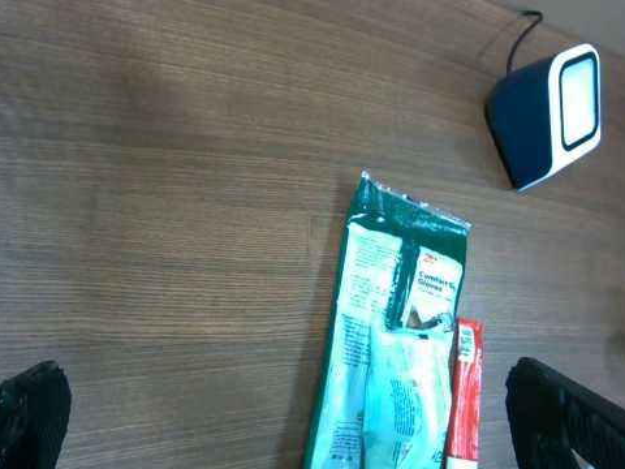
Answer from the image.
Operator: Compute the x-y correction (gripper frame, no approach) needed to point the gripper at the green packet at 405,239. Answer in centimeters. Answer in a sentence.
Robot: The in-plane displacement from the gripper axis to the green packet at 405,239 amounts to 10.1 cm to the right and 9.4 cm down.
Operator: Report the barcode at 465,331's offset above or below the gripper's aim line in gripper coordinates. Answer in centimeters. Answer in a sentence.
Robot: For the arm to point straight at the barcode at 465,331, its up/down shift in the gripper's own frame is 18.2 cm down.
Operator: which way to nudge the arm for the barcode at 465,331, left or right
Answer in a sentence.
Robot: The side of the gripper that the barcode at 465,331 is on is the right.
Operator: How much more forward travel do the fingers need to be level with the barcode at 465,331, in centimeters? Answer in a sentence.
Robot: The remaining forward travel before the fingers are even with the barcode at 465,331 is 24.4 cm.
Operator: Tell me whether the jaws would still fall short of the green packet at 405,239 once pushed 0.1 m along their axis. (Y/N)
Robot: Y.
